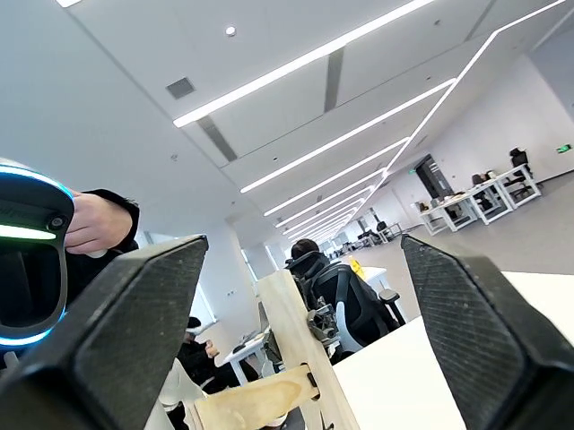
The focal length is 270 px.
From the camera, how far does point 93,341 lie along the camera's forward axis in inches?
1.96

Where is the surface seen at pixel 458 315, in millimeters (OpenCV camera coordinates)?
(40, 22, 68)

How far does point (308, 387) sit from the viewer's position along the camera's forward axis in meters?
0.238

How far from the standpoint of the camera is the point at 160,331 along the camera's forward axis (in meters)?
0.071

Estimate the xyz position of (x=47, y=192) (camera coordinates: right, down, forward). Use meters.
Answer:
(-0.183, -0.026, 0.198)

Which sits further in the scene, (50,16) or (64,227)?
(50,16)

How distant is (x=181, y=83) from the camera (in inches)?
75.98

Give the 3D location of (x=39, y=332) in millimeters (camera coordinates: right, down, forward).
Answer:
(-169, 69, 176)

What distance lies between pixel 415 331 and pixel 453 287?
780 millimetres

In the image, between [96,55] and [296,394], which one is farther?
[96,55]

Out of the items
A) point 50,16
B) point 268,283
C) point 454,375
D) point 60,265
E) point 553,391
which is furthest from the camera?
point 50,16

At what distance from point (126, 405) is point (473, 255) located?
3.31 inches

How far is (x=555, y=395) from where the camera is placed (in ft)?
0.159

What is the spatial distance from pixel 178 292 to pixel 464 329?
0.248 feet

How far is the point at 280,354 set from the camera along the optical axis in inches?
10.98

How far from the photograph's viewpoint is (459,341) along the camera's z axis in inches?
2.71

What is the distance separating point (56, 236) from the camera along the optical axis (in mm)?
211

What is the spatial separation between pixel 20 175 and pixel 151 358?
0.664 ft

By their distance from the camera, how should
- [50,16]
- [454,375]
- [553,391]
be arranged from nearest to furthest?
1. [553,391]
2. [454,375]
3. [50,16]

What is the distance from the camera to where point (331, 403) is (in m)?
0.238

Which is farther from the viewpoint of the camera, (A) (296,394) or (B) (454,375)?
(A) (296,394)

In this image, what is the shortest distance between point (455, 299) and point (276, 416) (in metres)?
0.197

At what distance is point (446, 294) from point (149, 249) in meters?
0.077
